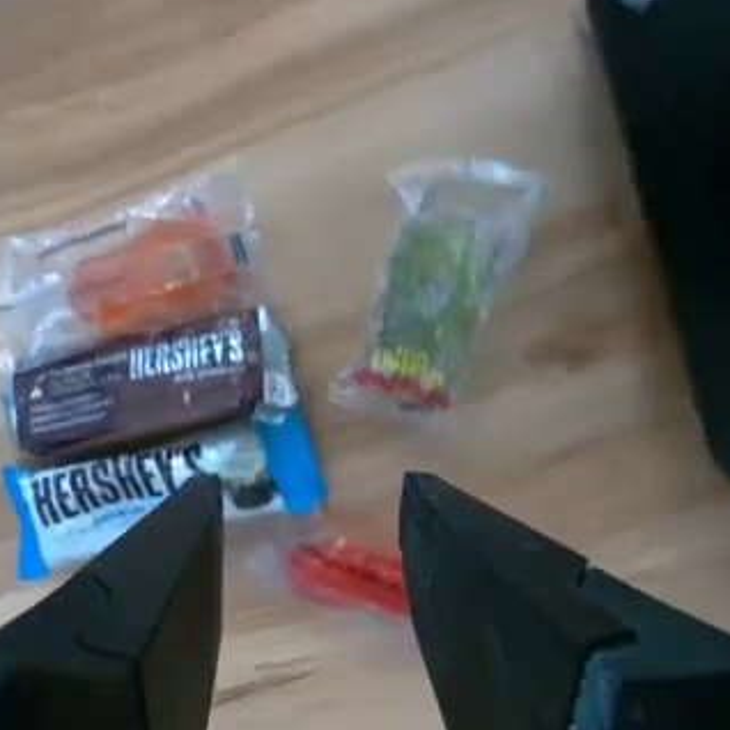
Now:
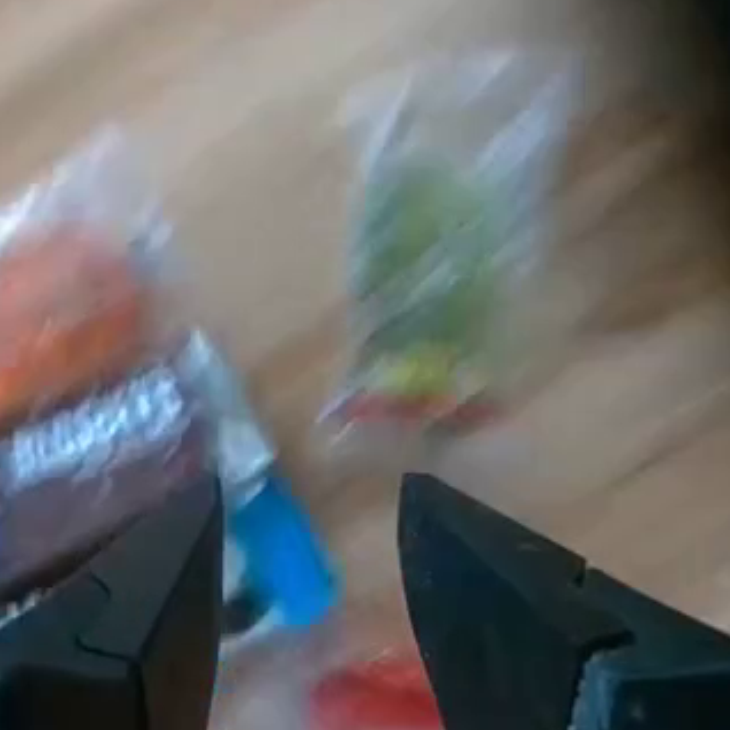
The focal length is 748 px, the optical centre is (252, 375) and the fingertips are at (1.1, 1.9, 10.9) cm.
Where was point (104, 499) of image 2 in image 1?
[183, 404]
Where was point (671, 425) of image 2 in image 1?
[577, 434]
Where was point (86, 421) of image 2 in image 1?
[179, 351]
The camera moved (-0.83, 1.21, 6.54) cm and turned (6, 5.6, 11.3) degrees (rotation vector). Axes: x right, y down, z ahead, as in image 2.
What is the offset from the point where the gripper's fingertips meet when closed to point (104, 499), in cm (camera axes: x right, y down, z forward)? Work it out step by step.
Match in image 1: (183, 404)
Lens distortion: small, but the shift is too small to rely on once the turn is undone
Estimated depth: about 12.9 cm
Right of the camera = (x - centre x) * depth / focal length = (104 - 252) * 12.9 / 748 = -2.6 cm
Down from the camera = (y - centre y) * depth / focal length = (499 - 375) * 12.9 / 748 = 2.1 cm
From the fingertips = (right, down, depth) - fingertips = (-2.6, 2.1, 12.9) - (1.1, 1.9, 10.9) = (-3.7, 0.2, 2.0) cm
Between the fingers? no
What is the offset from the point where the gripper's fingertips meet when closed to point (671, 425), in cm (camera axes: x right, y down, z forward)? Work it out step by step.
Match in image 1: (577, 434)
Lens distortion: small
Corrected for the turn = (577, 434) rotated by (-6, -5.6, -11.3) degrees = (509, 453)
Shift in x = 509 - 671 = -162 px
Pixels from centre = 509 - 252 = 257 px
Depth = (focal length * move right - pixels from centre * move ahead) / shift = (748 * (-0.83) - 257 * 6.54) / (-162) = (-620.84 - 1680.78) / (-162) = -2301.62 / (-162) = 14.2 cm
Right of the camera = (x - centre x) * depth / focal length = (671 - 252) * 14.2 / 748 = 8.0 cm
Down from the camera = (y - centre y) * depth / focal length = (425 - 375) * 14.2 / 748 = 0.9 cm
From the fingertips = (right, down, depth) - fingertips = (8.0, 0.9, 14.2) - (1.1, 1.9, 10.9) = (6.9, -1.0, 3.3) cm
Between the fingers? no
